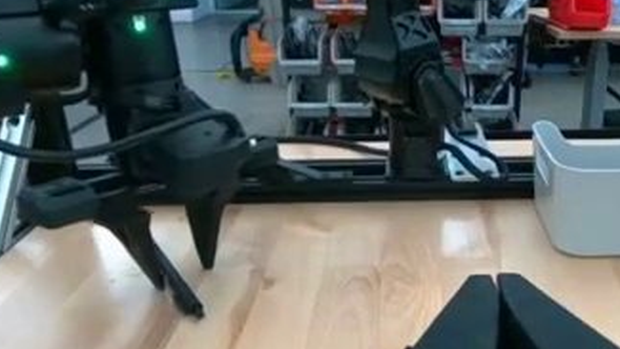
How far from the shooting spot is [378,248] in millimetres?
529

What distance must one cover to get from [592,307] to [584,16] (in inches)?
74.70

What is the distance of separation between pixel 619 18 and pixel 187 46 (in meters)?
3.55

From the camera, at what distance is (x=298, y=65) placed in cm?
231.5

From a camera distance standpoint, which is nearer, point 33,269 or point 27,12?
point 27,12

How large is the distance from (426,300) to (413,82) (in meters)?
0.22

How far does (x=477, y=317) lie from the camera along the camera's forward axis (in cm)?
8.1

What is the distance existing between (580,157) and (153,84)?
38.8 centimetres

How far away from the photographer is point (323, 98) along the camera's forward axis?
7.815ft

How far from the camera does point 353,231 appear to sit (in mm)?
565

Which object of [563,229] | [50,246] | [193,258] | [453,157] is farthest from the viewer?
[453,157]

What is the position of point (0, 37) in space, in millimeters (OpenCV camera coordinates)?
(-176, -79, 401)

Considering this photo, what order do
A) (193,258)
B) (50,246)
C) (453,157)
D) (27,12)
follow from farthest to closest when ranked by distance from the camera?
(453,157), (50,246), (193,258), (27,12)

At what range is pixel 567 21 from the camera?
207.5 centimetres

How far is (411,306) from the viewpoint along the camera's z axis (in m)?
0.44

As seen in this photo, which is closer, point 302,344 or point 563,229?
point 302,344

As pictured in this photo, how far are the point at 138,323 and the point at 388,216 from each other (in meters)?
0.24

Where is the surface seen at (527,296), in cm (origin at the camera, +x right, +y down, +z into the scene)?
(3.3, 1.8, 8.8)

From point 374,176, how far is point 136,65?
280 mm

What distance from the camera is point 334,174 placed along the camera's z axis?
63.7 centimetres

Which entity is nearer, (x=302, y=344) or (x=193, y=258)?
(x=302, y=344)

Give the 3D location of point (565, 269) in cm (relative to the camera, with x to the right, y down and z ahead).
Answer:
(20.6, 7.7, 46.9)

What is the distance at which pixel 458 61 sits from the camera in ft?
7.18
